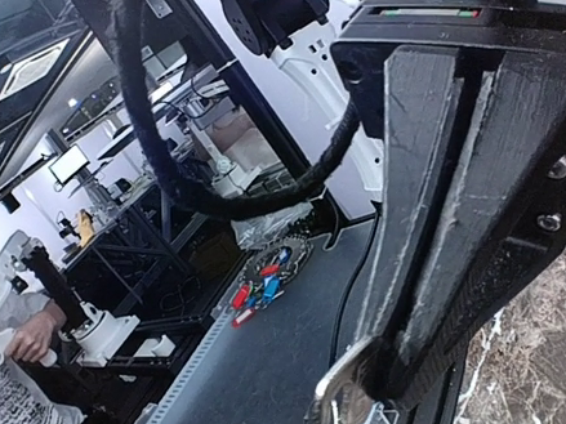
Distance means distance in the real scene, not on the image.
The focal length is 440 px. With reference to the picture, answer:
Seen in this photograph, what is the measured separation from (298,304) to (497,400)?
0.38 m

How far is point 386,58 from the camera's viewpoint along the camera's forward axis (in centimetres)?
11.0

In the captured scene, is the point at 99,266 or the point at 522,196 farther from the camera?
the point at 99,266

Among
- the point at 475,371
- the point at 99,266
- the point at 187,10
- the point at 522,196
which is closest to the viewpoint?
the point at 522,196

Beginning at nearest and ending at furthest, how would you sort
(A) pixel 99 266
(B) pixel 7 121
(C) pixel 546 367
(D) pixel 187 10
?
(C) pixel 546 367
(D) pixel 187 10
(A) pixel 99 266
(B) pixel 7 121

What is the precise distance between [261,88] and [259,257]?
0.35 meters

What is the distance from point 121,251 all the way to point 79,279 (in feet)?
1.49

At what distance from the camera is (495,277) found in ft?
0.34

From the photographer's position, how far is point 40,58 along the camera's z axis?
4.33m

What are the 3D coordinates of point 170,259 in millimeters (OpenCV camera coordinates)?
(-911, 386, 3502)

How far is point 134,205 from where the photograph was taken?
135.37 inches

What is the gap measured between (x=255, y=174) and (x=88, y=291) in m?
2.23

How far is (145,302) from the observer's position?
3.28m

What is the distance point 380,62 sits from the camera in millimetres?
112

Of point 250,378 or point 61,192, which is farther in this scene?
point 61,192

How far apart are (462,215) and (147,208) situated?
3.86 metres

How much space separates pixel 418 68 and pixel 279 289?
686mm

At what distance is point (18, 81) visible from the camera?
170.60 inches

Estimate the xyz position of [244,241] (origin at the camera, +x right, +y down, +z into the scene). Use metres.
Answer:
(-0.079, 0.060, 0.899)

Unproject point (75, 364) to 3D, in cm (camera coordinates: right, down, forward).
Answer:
(-50.3, 36.7, 94.7)

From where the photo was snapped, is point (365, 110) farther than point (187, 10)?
No

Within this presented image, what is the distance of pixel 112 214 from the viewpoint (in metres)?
3.22

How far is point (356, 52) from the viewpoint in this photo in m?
0.12
